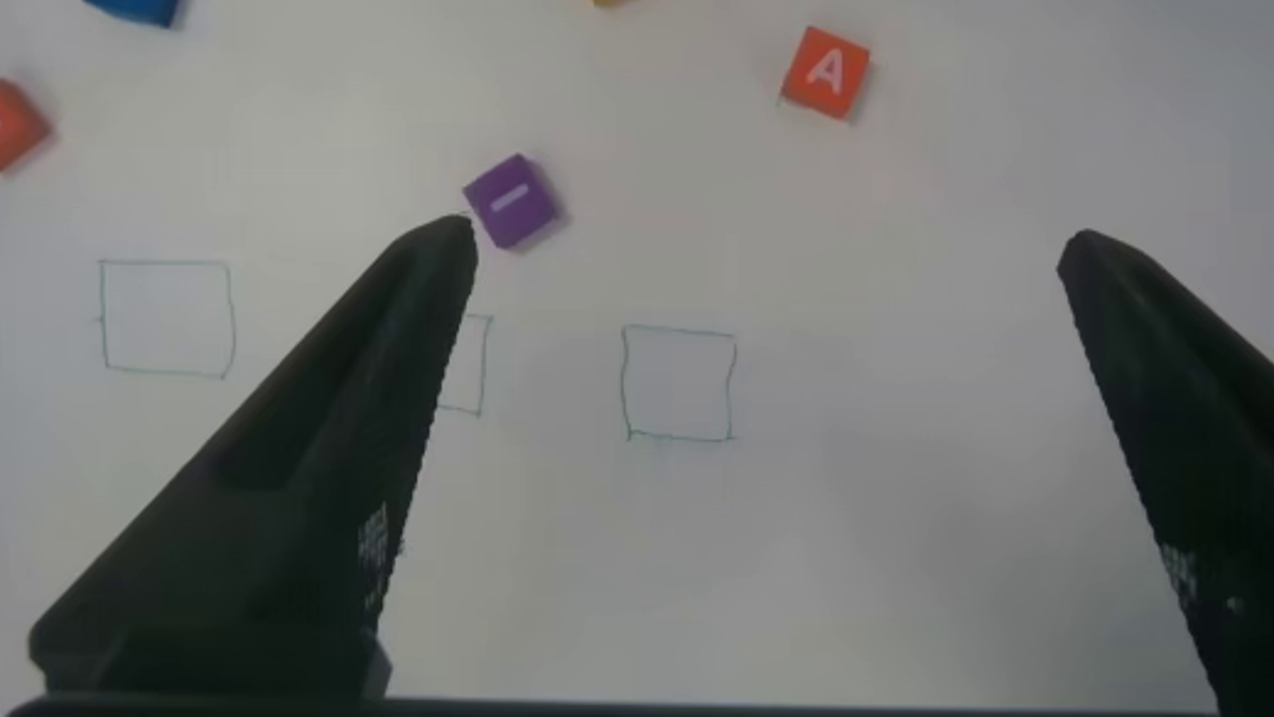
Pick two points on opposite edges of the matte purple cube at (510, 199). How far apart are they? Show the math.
Physical size ≈ 3.1 cm
Endpoints: (492, 170), (531, 233)
Size in the image = √((531 − 492)² + (233 − 170)²) = 74 px
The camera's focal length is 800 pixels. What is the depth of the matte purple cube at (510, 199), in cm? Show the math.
Depth = focal length × physical size / size in the image = 800 × 3.1 / 74 = 33.5 cm
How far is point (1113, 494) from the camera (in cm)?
35.6
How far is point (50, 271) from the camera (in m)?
0.350
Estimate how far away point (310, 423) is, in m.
0.092
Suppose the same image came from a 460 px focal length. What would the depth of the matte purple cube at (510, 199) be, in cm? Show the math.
Depth = focal length × physical size / size in the image = 460 × 3.1 / 74 = 19.3 cm
